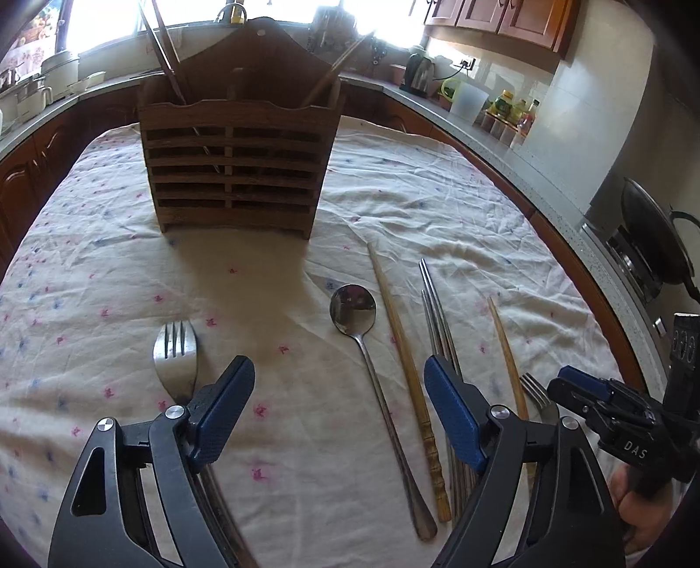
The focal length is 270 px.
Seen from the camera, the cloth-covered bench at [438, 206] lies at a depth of 341 mm.
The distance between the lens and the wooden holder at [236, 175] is 180 mm.
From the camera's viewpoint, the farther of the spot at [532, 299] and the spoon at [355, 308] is the spot at [532, 299].
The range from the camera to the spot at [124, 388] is 116 mm.
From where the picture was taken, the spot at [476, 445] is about 62 mm away.
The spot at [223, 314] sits 169 mm from the camera.
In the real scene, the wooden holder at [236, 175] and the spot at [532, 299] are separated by 329 mm, point to point.
